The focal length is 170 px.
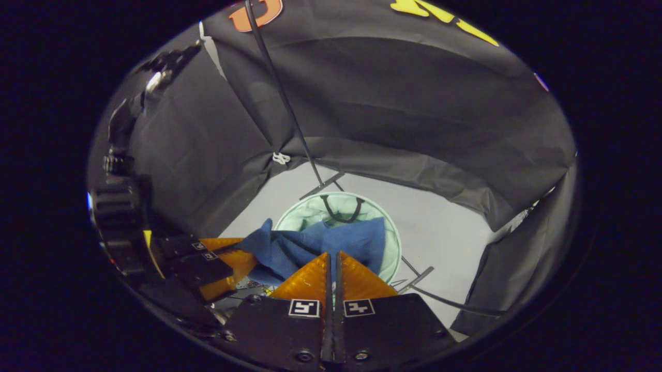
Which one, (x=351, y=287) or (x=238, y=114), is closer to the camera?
(x=351, y=287)

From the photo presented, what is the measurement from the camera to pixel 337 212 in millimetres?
449

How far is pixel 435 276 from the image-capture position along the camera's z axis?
22.92 inches

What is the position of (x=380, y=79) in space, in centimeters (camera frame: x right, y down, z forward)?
(15.2, -39.4, 39.5)

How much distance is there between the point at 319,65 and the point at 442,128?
503 millimetres

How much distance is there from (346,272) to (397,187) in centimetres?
89.6

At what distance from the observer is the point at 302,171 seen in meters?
1.11

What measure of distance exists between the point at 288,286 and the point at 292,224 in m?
0.36

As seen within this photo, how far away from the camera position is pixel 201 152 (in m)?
0.73

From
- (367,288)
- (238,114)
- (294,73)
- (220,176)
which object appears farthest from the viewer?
(220,176)

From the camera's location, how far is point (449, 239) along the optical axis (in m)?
0.67

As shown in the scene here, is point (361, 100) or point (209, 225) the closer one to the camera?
point (361, 100)

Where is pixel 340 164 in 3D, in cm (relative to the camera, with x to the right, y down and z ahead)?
(4.6, -16.4, 93.2)

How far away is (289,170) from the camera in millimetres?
1133

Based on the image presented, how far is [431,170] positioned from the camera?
0.77 m

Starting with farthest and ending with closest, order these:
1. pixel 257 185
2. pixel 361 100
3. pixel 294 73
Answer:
pixel 257 185, pixel 361 100, pixel 294 73

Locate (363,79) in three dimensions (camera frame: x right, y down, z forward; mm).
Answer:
(100, -400, 412)

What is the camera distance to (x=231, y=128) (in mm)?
699

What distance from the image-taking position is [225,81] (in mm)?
466

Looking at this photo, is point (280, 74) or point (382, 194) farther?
point (382, 194)

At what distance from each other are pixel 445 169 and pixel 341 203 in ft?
2.12

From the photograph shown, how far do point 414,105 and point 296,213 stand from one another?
0.55 meters

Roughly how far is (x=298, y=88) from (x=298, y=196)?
720mm
